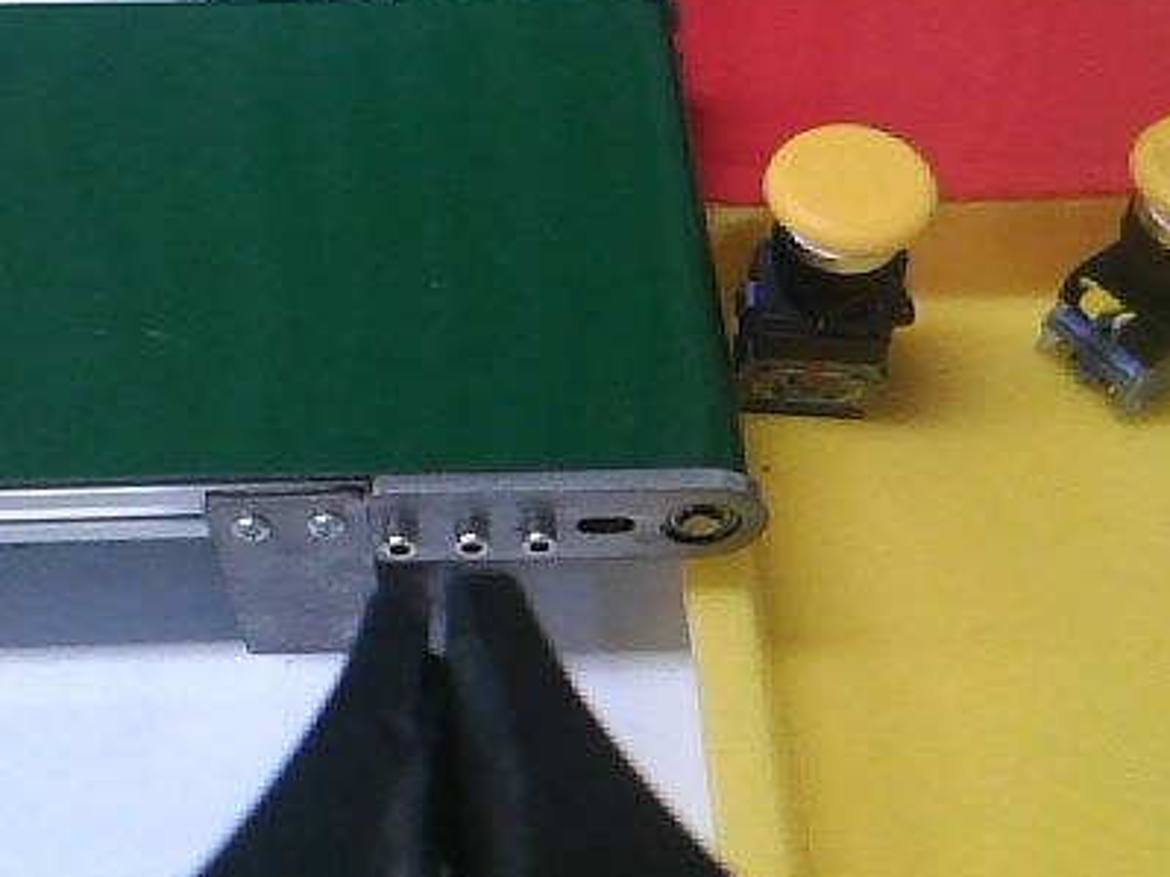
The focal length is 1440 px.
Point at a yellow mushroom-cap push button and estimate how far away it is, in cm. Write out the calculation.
Pixel: (851, 195)
Edge pixels: (756, 257), (905, 286)
Size in pixels = √((905 − 756)² + (286 − 257)²) = 152 px
Physical size ≈ 3.6 cm
Depth = focal length × physical size / size in pixels = 1440 × 3.6 / 152 = 34.1 cm
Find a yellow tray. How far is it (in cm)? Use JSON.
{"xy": [1042, 655], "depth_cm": 33.5}
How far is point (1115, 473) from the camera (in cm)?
36.5
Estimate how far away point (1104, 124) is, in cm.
44.4
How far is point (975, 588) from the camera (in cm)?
34.7
